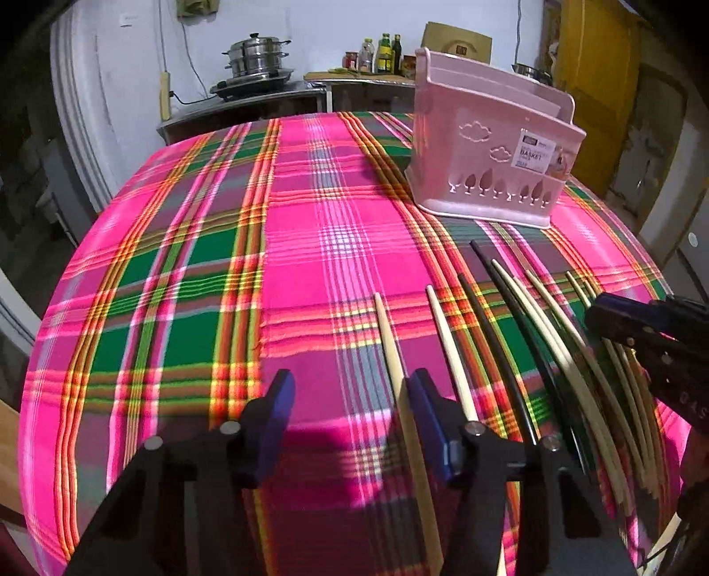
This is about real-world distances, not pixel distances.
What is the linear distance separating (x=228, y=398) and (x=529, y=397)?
0.156 m

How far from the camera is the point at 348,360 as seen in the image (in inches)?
5.24

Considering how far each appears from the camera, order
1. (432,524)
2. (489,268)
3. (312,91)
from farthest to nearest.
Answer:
1. (312,91)
2. (489,268)
3. (432,524)

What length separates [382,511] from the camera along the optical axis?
0.089 m

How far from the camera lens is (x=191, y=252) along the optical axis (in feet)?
0.602

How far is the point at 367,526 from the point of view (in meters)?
0.085

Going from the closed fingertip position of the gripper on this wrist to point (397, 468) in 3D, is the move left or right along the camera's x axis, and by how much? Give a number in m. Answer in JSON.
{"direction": "right", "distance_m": 0.020}

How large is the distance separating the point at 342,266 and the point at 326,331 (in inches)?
1.93

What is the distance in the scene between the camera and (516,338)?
140 millimetres

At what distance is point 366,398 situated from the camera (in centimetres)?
12.1

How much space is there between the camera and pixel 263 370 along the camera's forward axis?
0.424 ft

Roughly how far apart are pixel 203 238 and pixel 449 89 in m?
0.215

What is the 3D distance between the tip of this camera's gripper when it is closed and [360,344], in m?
0.017

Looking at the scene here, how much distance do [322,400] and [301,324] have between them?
0.144 ft

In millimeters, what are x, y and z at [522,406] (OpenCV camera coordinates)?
(89, 53, 114)

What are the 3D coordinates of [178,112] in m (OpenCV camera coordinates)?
(-0.789, -0.879, 0.826)

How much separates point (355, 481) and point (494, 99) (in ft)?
0.784

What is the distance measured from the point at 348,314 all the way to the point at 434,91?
0.165m

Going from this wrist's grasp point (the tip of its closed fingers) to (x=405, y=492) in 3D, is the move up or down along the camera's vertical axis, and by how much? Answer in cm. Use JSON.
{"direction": "down", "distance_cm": 4.5}

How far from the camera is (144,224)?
21.6cm

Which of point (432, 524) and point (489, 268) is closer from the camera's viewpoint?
point (432, 524)

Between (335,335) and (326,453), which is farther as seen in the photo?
(335,335)

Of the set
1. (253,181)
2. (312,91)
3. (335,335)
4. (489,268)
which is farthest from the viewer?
(312,91)

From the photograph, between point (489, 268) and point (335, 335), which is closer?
point (335, 335)

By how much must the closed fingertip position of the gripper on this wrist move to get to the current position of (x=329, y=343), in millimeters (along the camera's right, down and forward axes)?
(-10, -15, 9)

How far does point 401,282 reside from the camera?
6.50 inches

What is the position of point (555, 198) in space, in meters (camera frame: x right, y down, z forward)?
(0.192, -0.100, 0.188)
